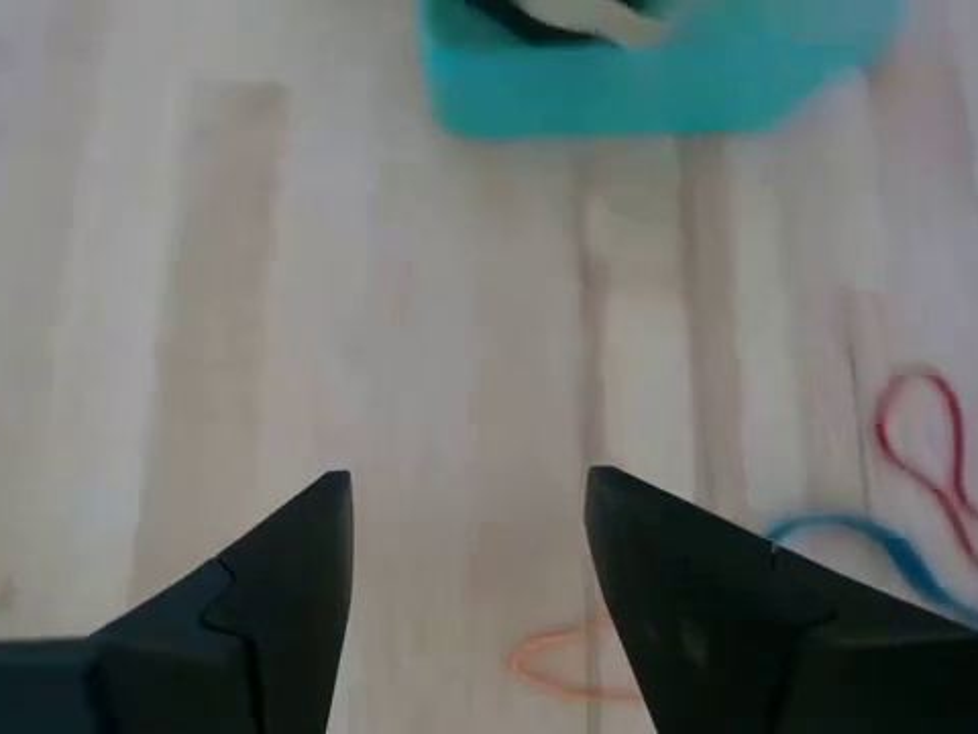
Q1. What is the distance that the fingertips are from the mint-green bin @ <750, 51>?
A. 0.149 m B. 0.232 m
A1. B

